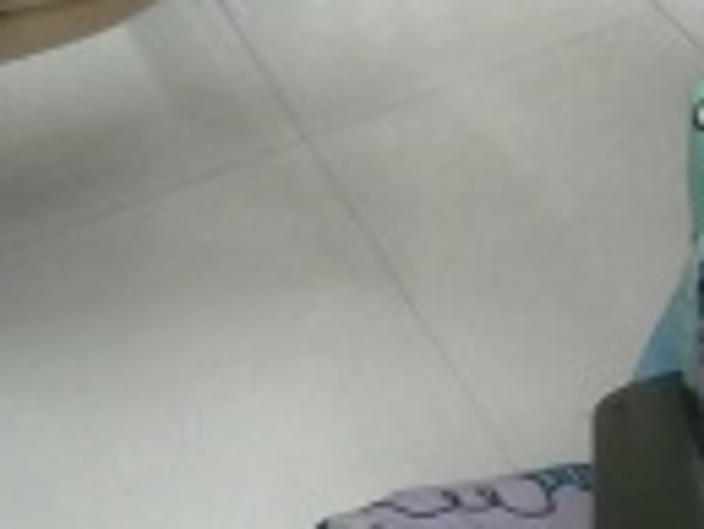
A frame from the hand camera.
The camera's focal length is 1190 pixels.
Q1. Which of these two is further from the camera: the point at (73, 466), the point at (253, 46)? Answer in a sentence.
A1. My answer is the point at (253, 46).

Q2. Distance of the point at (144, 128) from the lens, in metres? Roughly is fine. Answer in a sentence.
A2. I'd say 0.29 meters.

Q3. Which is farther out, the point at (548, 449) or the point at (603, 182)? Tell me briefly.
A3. Looks like the point at (603, 182).

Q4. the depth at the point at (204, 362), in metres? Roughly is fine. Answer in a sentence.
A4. The camera is 0.24 meters from the point at (204, 362).

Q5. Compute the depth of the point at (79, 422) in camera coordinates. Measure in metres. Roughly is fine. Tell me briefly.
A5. 0.23 meters from the camera.

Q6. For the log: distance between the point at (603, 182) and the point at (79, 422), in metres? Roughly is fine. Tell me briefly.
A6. Just about 0.12 meters.

